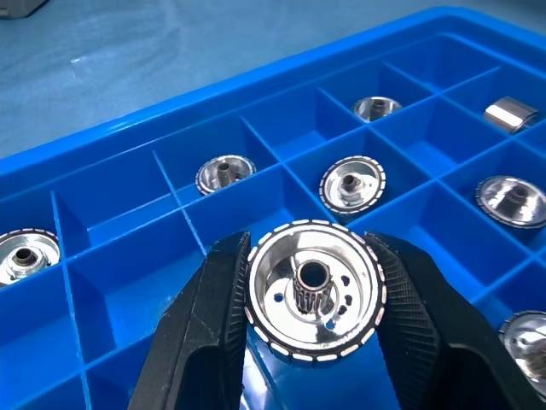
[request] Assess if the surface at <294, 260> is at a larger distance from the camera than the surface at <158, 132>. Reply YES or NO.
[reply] NO
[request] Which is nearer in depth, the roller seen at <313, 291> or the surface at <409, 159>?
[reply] roller seen at <313, 291>
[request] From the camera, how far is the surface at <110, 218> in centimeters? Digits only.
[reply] 19.9
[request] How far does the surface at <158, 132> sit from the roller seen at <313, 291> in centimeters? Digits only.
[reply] 13.9
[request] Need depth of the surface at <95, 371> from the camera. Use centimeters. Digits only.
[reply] 11.8
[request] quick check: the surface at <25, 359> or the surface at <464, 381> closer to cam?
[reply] surface at <464, 381>
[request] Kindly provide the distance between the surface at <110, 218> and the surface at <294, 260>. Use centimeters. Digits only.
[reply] 14.7
